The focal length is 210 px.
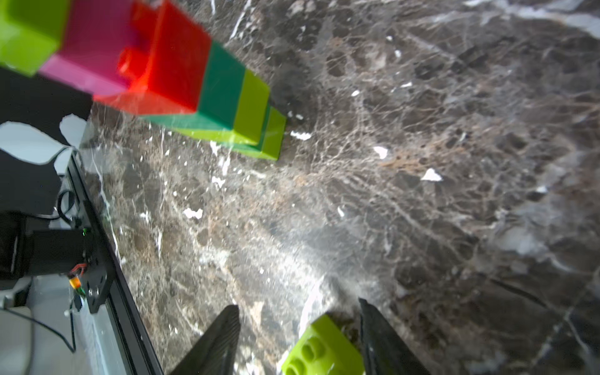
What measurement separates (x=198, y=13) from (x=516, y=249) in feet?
1.163

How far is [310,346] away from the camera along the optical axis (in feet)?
0.353

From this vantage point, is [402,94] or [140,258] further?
[140,258]

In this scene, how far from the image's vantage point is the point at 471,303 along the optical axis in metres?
0.092

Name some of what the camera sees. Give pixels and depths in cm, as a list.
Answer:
- red block (181, 75): 8.1 cm
- loose lime lego brick (323, 352): 10.5 cm

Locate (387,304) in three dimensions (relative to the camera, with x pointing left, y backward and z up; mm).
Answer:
(-47, -110, -54)

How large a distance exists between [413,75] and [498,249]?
0.296 feet

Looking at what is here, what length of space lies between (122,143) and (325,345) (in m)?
0.402

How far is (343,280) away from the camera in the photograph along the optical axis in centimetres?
12.3

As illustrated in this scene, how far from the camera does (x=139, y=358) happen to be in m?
0.229

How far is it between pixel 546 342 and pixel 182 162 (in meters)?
0.283

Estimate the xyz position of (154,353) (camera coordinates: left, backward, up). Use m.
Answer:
(0.148, -0.217, -0.155)

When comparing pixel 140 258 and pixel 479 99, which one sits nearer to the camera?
pixel 479 99

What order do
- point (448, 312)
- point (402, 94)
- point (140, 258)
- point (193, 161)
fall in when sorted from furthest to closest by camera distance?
point (140, 258), point (193, 161), point (402, 94), point (448, 312)

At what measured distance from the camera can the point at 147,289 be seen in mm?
240

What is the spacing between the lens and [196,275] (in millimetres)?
196

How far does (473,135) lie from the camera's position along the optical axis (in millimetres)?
99

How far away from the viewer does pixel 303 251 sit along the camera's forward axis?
139 millimetres
